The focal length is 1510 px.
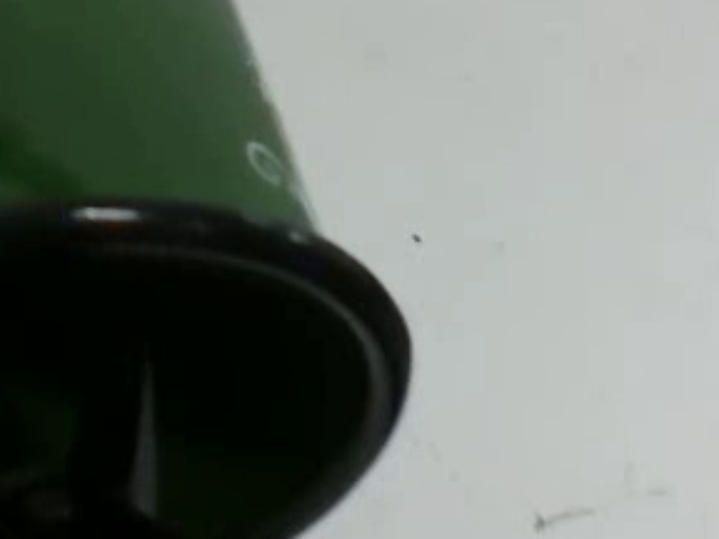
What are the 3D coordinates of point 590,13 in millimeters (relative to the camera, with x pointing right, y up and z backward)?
(91, 101, -603)

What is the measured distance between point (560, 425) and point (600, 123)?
0.443 feet

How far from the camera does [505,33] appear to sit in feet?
1.899

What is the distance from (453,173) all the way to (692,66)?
136 millimetres

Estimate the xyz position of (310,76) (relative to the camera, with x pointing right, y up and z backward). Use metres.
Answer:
(-0.017, 0.068, -0.528)

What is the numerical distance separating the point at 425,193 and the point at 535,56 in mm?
92

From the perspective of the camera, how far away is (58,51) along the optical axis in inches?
5.81

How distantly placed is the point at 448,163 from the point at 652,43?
12.6cm

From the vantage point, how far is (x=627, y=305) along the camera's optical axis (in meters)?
0.529

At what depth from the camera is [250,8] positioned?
53.4 cm

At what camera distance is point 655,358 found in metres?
0.522

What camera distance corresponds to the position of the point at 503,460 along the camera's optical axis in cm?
47.5

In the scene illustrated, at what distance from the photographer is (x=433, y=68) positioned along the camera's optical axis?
55.3cm

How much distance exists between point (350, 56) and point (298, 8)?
26mm

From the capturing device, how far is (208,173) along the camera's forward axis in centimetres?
14.5

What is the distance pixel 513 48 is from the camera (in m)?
0.575

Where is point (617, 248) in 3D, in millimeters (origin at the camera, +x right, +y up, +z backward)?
(90, 8, -542)
